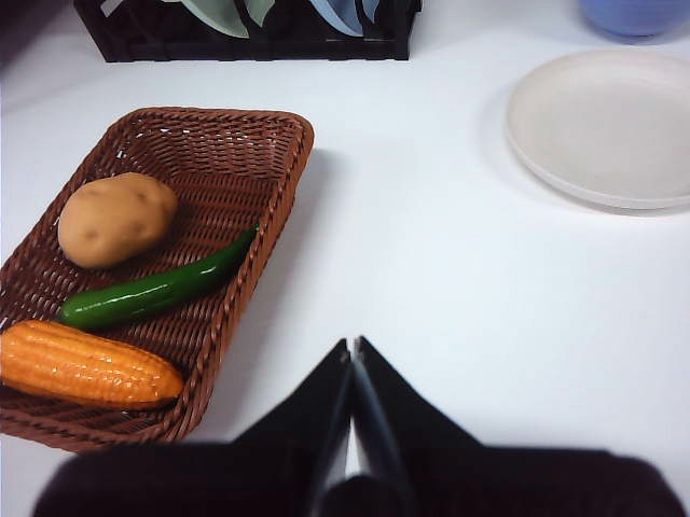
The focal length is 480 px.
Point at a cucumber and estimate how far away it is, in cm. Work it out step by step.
Pixel: (151, 290)
Opposite edges: (157, 273), (170, 307)
Size in the image = √((170 − 157)² + (307 − 273)²) = 36 px
Real size ≈ 2.6 cm
Depth = focal length × real size / size in the image = 480 × 2.6 / 36 = 34.7 cm
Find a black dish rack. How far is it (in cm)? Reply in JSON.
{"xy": [252, 38], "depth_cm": 56.4}
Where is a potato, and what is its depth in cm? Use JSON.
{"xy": [116, 217], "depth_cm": 35.1}
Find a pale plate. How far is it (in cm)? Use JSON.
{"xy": [604, 124], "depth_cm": 43.7}
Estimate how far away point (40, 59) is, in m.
0.652
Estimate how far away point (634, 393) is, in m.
0.301
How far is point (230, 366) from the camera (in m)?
0.346
